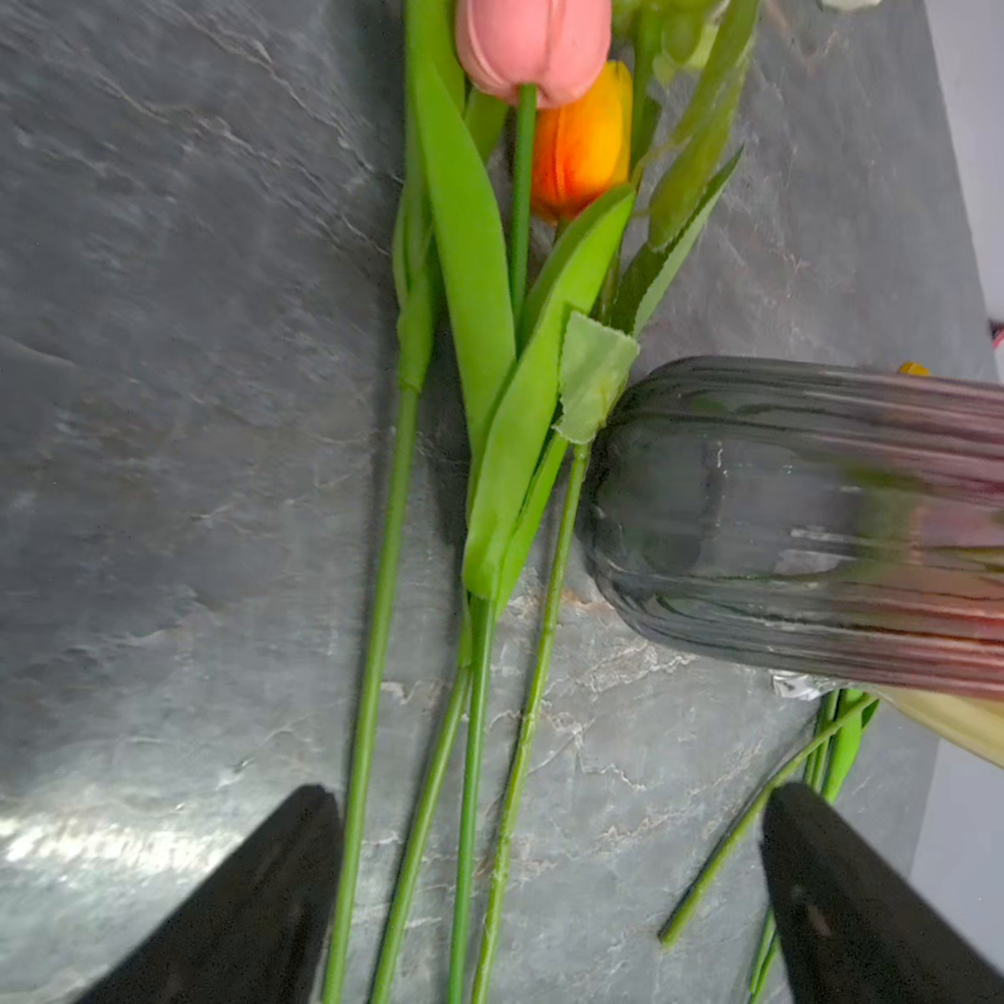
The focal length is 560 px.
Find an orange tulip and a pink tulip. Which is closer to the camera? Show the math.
Orange tulip: at (579, 140), depth ~ 15.1 cm
Pink tulip: at (531, 43), depth ~ 12.6 cm
Compare the depths: 12.6 < 15.1
Answer: pink tulip
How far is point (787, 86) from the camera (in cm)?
27.7
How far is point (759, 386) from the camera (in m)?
0.173
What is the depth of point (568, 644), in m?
0.210
